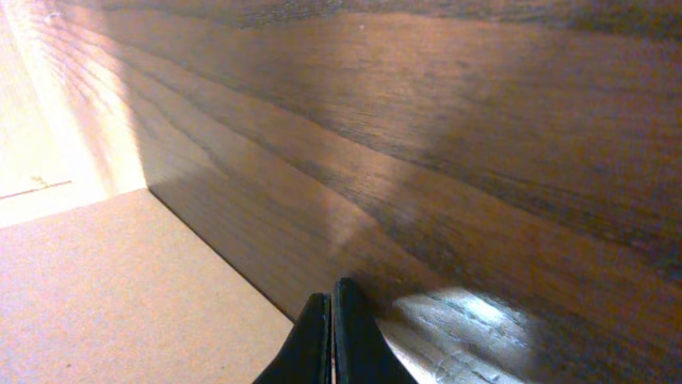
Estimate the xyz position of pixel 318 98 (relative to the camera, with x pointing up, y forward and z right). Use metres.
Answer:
(0.020, 0.077, -0.004)

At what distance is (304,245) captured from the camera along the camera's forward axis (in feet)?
0.343

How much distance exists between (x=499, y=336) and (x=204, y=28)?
4.44 inches

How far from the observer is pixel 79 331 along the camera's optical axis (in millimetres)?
127

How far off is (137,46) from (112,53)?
0.051 m

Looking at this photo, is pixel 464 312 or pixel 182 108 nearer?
pixel 464 312

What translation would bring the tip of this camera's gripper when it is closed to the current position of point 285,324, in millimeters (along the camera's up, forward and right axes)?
(-15, 35, -20)

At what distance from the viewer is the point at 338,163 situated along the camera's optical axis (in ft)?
0.262

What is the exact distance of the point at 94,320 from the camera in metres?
0.132

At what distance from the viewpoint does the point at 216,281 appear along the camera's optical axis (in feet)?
0.500

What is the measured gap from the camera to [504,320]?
0.061 metres

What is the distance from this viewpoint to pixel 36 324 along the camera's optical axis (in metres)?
0.130

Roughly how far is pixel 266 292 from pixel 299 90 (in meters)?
0.090

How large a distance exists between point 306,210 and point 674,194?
0.075 meters

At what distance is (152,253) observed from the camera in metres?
0.171

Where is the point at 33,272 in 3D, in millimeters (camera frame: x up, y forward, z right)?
(-37, 157, -139)

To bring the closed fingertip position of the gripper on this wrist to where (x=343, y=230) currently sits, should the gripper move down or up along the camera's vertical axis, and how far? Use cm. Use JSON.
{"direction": "up", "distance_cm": 2.5}

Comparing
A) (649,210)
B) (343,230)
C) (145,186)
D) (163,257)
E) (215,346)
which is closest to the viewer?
(649,210)

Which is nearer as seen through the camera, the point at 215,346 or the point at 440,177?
the point at 440,177

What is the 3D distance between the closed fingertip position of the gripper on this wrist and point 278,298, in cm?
4.4

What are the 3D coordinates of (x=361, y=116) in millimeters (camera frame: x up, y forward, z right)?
(15, 70, 5)

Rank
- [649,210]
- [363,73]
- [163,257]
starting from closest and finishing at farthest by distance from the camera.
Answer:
1. [649,210]
2. [363,73]
3. [163,257]

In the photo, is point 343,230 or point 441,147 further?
point 343,230

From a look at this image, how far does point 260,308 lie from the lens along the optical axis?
13.7 centimetres

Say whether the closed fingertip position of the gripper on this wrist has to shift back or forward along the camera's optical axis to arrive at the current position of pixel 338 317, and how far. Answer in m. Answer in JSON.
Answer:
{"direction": "back", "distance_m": 0.020}

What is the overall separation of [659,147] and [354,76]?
4.7cm

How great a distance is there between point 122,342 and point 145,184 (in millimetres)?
140
